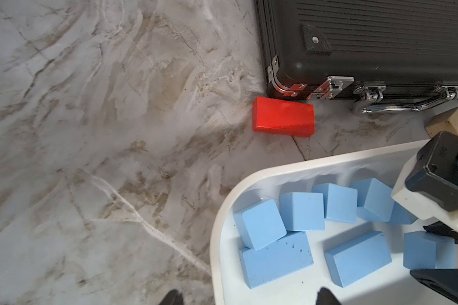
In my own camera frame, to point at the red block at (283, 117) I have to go up.
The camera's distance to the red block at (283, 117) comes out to 23.9 centimeters.
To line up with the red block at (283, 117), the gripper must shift right.
